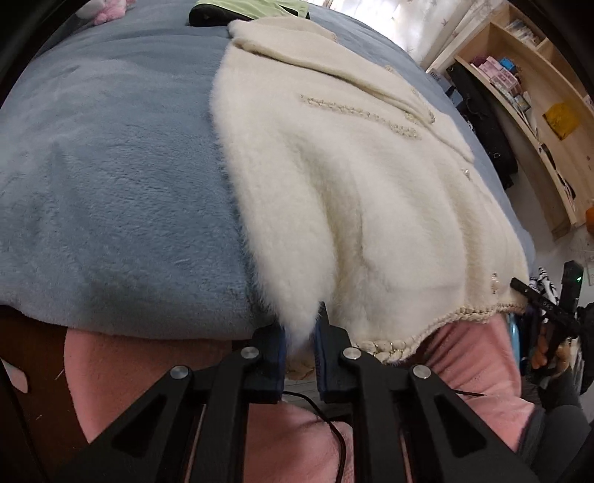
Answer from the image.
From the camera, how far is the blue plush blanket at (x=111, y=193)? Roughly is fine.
about 9 cm
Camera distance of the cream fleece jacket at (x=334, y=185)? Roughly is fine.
about 12 cm
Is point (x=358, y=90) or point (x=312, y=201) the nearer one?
point (x=312, y=201)
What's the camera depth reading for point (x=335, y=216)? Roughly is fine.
about 12 cm
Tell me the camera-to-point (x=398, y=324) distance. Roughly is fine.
about 12 cm
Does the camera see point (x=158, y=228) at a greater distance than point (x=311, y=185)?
no
